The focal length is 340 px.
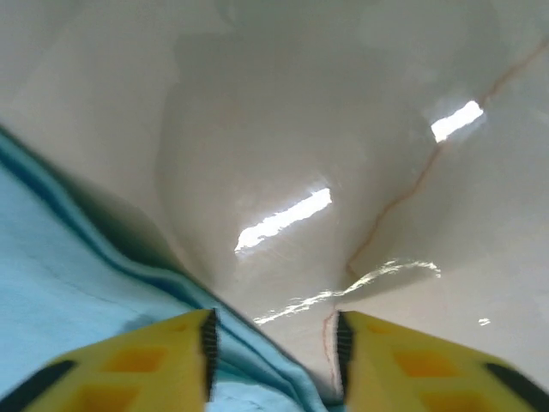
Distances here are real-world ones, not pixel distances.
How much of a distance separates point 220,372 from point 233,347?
0.02 metres

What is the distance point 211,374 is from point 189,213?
0.04m

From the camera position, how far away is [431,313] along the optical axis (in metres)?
0.10

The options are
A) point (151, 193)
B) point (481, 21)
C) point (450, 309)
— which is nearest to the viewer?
point (481, 21)

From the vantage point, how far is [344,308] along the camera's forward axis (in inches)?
3.88

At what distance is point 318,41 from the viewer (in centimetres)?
5.4

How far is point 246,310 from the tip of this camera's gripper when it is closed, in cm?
1.2

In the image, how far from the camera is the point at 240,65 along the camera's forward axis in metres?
0.06

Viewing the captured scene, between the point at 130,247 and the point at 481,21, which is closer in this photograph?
the point at 481,21

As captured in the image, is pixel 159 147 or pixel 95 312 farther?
pixel 95 312

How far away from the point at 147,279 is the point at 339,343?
0.06m

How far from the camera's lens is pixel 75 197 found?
0.253 ft

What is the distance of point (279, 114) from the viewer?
6.2 cm

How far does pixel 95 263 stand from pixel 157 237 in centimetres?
2.1

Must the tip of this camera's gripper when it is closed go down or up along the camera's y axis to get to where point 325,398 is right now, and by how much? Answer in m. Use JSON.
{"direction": "down", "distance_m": 0.045}

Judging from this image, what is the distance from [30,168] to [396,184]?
7.9 cm

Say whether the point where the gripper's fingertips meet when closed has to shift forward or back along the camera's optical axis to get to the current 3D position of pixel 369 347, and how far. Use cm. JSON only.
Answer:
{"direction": "back", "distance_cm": 2.5}

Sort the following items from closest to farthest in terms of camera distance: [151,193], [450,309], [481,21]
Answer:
[481,21] → [151,193] → [450,309]

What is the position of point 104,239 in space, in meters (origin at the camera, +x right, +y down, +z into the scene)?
(-0.043, 0.008, 0.084)

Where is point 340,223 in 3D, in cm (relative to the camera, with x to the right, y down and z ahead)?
(1.6, 0.4, 7.8)

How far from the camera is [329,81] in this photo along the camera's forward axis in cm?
5.8

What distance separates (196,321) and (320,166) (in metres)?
0.05

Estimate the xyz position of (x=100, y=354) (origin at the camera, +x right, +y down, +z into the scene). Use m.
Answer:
(-0.034, 0.029, 0.066)

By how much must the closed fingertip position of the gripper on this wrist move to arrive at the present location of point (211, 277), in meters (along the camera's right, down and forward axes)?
(-0.018, -0.014, -0.001)

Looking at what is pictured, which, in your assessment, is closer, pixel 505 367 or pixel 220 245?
pixel 505 367

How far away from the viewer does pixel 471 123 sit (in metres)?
0.06

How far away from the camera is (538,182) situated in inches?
2.69
